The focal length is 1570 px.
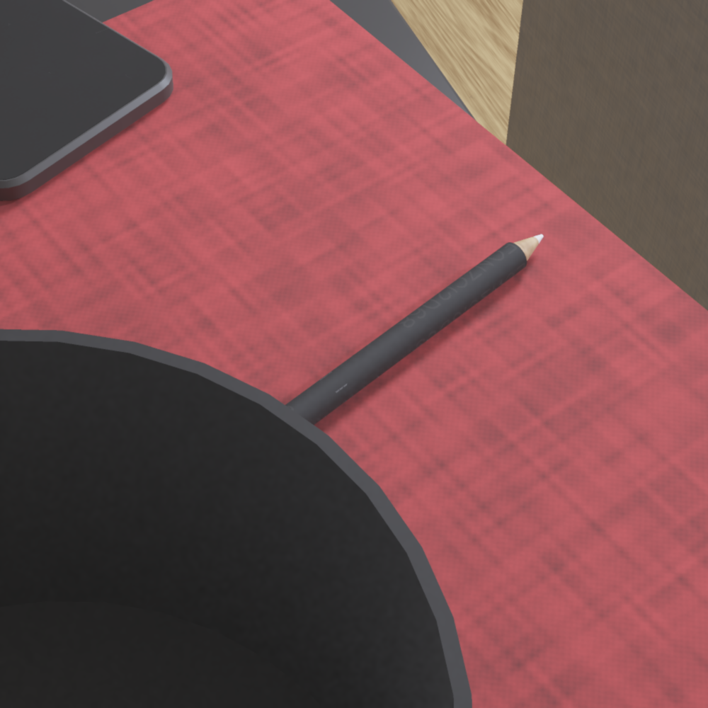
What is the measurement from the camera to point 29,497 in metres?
0.34

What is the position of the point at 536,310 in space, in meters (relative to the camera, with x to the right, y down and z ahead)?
(0.051, -0.012, 0.439)

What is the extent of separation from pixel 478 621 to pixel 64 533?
0.329ft

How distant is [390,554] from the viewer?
0.28m

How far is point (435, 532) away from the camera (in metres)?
0.39

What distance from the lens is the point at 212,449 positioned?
12.35 inches

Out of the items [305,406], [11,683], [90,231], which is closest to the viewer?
[11,683]

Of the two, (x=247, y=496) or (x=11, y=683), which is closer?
(x=247, y=496)

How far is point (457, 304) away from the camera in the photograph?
430 mm

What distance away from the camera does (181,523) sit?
13.32 inches

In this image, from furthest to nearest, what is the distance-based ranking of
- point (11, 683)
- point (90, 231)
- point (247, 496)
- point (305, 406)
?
point (90, 231) → point (305, 406) → point (11, 683) → point (247, 496)

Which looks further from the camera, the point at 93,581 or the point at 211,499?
the point at 93,581

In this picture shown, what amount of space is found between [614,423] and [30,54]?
8.70 inches

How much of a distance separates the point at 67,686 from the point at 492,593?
0.337 ft

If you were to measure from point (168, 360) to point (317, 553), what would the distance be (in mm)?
49

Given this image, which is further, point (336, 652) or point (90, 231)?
point (90, 231)

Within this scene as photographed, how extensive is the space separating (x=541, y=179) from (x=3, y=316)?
6.47 inches

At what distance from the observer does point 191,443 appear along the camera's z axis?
31.6 centimetres

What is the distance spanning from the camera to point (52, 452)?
0.33m

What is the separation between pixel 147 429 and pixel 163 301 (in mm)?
126

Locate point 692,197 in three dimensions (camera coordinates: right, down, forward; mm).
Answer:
(234, -108, 1083)

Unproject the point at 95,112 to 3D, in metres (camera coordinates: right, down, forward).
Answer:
(-0.079, -0.074, 0.478)

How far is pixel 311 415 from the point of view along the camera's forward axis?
405mm
